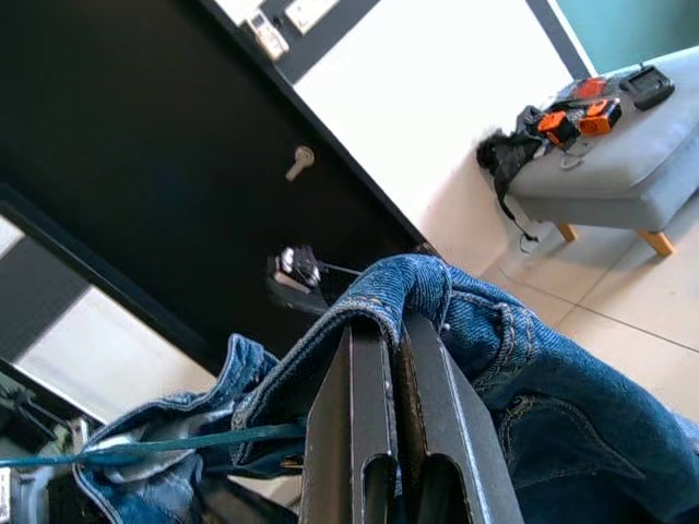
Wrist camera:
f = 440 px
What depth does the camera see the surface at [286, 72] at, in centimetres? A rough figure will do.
It's about 126 centimetres away.
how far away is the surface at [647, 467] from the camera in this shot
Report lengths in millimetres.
125 millimetres, roughly.
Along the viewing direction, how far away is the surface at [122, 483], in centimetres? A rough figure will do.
Depth: 19 centimetres.
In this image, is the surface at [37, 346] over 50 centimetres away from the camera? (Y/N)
Y.
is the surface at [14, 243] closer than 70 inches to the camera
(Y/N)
Y.
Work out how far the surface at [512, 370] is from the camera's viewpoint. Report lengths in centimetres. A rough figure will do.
Roughly 11 centimetres from the viewpoint.
